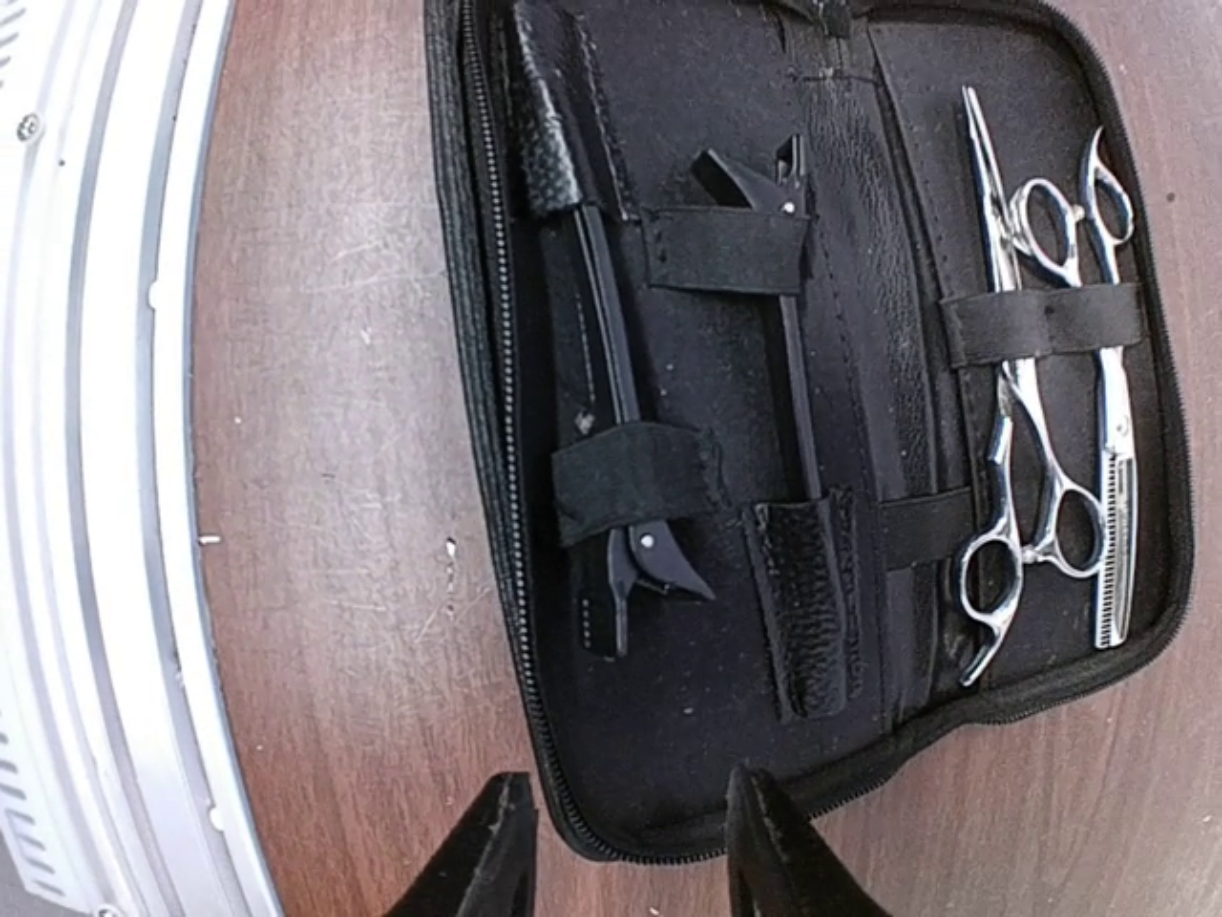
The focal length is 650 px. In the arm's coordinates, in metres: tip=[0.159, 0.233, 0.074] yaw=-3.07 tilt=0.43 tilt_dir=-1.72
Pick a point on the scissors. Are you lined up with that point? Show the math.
Scissors: at (1016, 377)
Spot straight below the gripper: (606, 685)
Gap right in the image ≈ 0.109 m
Gap up in the image ≈ 0.074 m
Image right, in the arm's axes = (cos(yaw), sin(yaw)) = (cos(-3.07), sin(-3.07)) = (-0.997, -0.072)
Image up, in the arm's axes = (-sin(yaw), cos(yaw)) = (0.072, -0.997)
Move = gap right × image right + gap up × image up = 0.109 × (-0.997, -0.072) + 0.074 × (0.072, -0.997) = (-0.103, -0.082) m
New position = tip + move = (0.159, 0.233) + (-0.103, -0.082) = (0.056, 0.151) m
Length of the move = √((-0.103)² + (-0.082)²) = 0.132 m
Lined up (within 0.02 m)? 0.132 ≥ 0.02, so no
